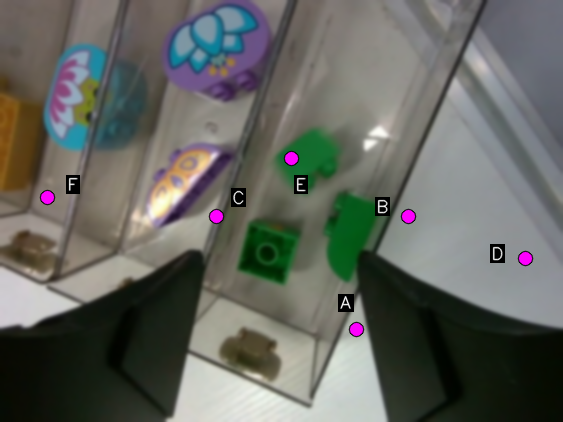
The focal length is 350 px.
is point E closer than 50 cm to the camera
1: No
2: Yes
2
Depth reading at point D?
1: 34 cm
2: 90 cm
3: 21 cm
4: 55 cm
3
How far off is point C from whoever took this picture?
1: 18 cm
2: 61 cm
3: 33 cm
1
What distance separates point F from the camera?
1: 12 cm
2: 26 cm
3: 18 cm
2
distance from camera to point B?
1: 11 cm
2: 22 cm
2
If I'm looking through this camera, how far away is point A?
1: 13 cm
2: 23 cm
2
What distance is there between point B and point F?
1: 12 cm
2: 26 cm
2
